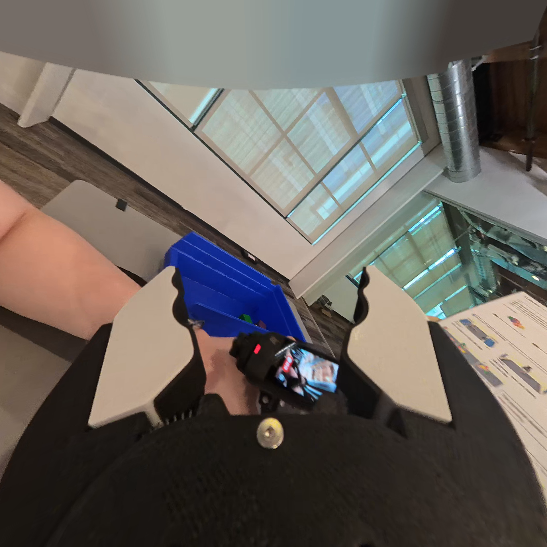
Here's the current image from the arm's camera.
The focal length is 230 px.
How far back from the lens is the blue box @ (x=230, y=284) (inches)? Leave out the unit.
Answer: 22.7
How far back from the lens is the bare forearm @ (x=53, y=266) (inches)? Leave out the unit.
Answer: 8.6
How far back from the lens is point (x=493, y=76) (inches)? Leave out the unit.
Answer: 98.3
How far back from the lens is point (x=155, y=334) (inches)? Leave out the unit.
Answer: 3.1
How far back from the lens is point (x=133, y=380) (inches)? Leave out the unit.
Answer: 2.6
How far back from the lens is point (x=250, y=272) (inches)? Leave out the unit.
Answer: 23.1
